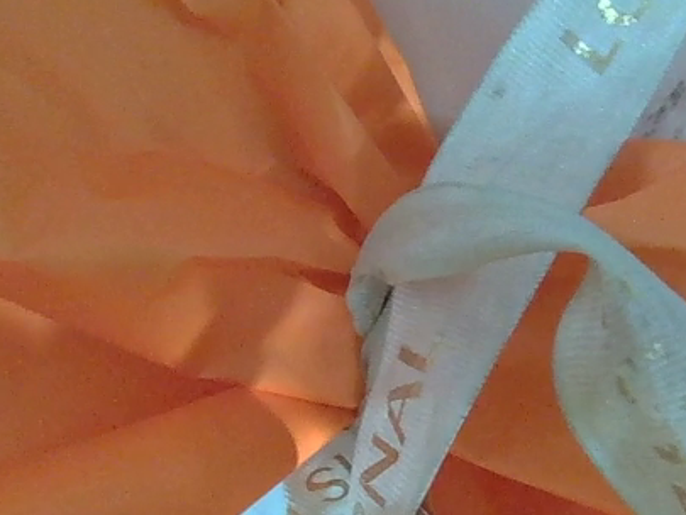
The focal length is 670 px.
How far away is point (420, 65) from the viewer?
16.5 centimetres

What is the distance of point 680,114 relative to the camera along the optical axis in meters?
0.136

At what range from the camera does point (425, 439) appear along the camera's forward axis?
0.341ft

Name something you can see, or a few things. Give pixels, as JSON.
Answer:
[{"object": "crumpled orange folds", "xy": [298, 222]}]

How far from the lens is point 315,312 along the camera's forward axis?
0.129 meters

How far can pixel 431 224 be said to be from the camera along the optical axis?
9.7cm

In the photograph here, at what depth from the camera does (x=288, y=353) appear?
12.8 cm

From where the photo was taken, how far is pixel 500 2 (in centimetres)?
14.7
